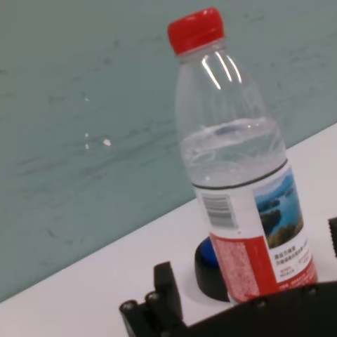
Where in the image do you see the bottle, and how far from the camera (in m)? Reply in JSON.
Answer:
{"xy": [239, 176], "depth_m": 0.254}

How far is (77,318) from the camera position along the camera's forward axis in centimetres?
40.9

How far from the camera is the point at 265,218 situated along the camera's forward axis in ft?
0.860

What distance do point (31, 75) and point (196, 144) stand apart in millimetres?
292

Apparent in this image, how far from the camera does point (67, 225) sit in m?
0.518

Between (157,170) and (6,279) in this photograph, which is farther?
(157,170)

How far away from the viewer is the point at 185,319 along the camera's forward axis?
0.358 metres

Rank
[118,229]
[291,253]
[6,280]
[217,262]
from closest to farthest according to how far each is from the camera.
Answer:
[291,253], [217,262], [6,280], [118,229]

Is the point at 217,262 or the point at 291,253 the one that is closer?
the point at 291,253

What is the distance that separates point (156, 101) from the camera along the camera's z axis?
1.843ft

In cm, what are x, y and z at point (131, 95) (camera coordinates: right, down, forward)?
(-4.7, -9.4, 54.3)

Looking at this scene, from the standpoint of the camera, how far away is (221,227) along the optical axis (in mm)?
272

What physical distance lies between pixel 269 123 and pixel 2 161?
0.326 meters

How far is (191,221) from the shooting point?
0.541m

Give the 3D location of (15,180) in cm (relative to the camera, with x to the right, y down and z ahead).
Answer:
(-17.5, 1.4, 48.2)

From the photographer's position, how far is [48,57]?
1.589ft

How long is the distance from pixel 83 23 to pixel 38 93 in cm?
9.9

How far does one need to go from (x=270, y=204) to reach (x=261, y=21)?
1.473ft
